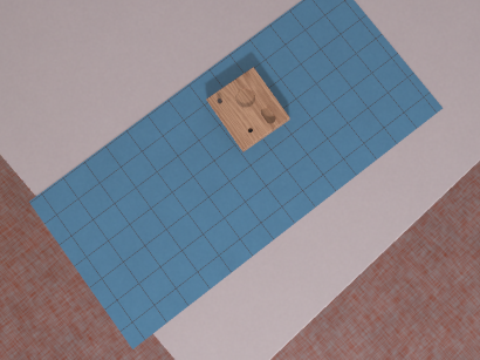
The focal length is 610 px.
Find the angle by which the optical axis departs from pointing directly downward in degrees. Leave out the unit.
8
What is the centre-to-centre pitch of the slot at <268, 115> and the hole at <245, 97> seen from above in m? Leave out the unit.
0.043
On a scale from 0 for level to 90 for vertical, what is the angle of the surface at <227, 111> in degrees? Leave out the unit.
0
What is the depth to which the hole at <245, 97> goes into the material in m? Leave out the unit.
0.005
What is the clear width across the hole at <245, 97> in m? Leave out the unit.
0.029
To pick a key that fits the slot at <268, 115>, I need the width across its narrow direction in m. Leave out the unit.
0.015
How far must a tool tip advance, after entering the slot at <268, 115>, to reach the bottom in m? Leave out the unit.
0.007
